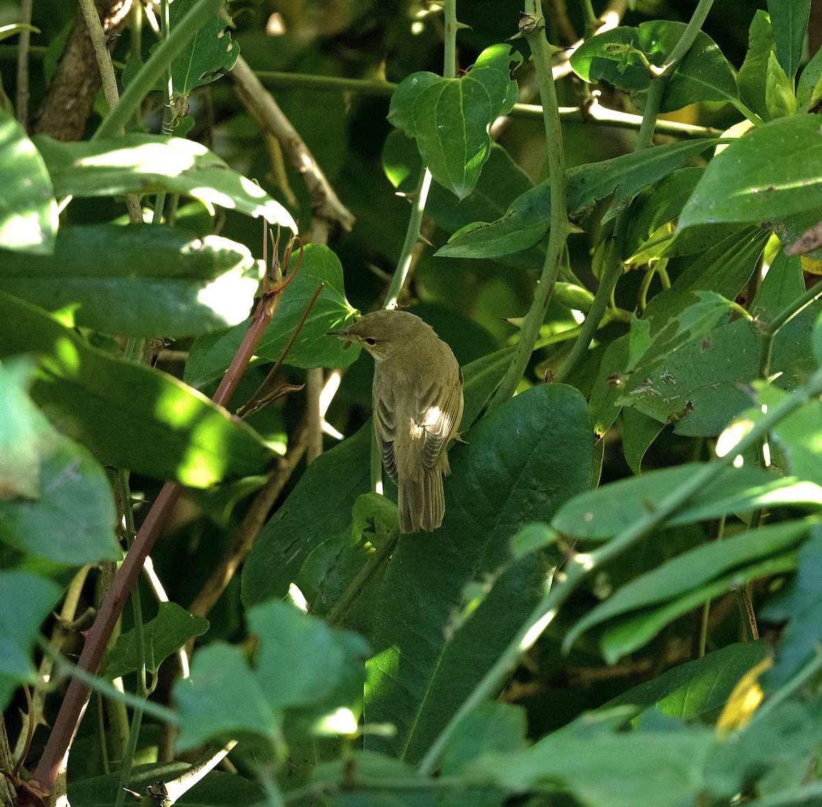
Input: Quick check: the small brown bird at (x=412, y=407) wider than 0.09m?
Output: No
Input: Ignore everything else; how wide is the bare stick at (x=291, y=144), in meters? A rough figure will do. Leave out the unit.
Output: 0.01
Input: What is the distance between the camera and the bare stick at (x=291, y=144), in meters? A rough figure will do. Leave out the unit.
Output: 0.81
